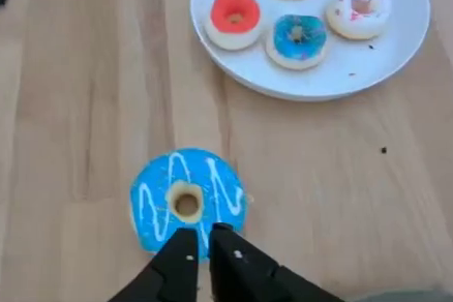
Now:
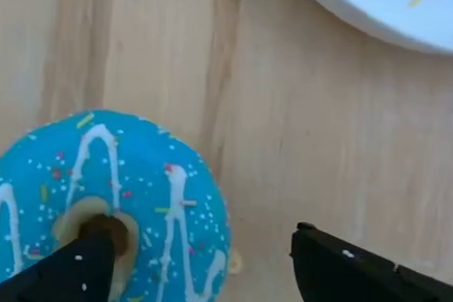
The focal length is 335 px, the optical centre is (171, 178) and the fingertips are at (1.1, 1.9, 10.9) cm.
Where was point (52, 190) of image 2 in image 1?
[162, 180]
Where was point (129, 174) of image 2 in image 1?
[191, 166]
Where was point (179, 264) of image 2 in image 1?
[222, 195]
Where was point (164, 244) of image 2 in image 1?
[213, 189]
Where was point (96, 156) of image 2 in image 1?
[176, 163]
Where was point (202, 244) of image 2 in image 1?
[228, 184]
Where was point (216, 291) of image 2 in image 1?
[243, 207]
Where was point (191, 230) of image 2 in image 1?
[222, 180]
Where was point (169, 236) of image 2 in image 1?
[214, 185]
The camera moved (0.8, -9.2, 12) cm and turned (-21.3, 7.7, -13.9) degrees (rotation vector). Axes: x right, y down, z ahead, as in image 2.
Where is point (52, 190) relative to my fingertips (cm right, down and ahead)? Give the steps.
In image 1: (162, 180)
Lens distortion: small
With the camera's turn undone = (162, 180) rotated by (21.3, -7.7, 13.9) degrees = (130, 42)
Shift in y = 42 - 190 = -148 px
Pixels from centre = 42 - 178 = -136 px
Depth = (focal length × move down - pixels from centre × move ahead) / shift = (335 × (-9.2) - (-136) × 12) / (-148) = (-3082 - (-1632)) / (-148) = -1450 / (-148) = 9.8 cm
Right of the camera = (x - centre x) × depth / focal length = (52 - 171) × 9.8 / 335 = -3.5 cm
Down from the camera = (y - centre y) × depth / focal length = (190 - 178) × 9.8 / 335 = 0.4 cm
Offset = (right, down, depth) - fingertips = (-3.5, 0.4, 9.8) - (1.1, 1.9, 10.9) = (-4.6, -1.5, -1.1) cm
Would the fingertips close on that exact spot? maybe
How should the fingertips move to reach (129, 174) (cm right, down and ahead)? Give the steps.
In image 1: (191, 166)
Lens distortion: small
With the camera's turn undone = (191, 166) rotated by (21.3, -7.7, 13.9) degrees = (164, 35)
Shift in y = 35 - 174 = -139 px
Pixels from centre = 35 - 178 = -143 px
Depth = (focal length × move down - pixels from centre × move ahead) / shift = (335 × (-9.2) - (-143) × 12) / (-139) = (-3082 - (-1716)) / (-139) = -1366 / (-139) = 9.8 cm
Right of the camera = (x - centre x) × depth / focal length = (129 - 171) × 9.8 / 335 = -1.2 cm
Down from the camera = (y - centre y) × depth / focal length = (174 - 178) × 9.8 / 335 = -0.1 cm
Offset = (right, down, depth) - fingertips = (-1.2, -0.1, 9.8) - (1.1, 1.9, 10.9) = (-2.3, -2.0, -1.1) cm
Would the fingertips close on that exact spot? no
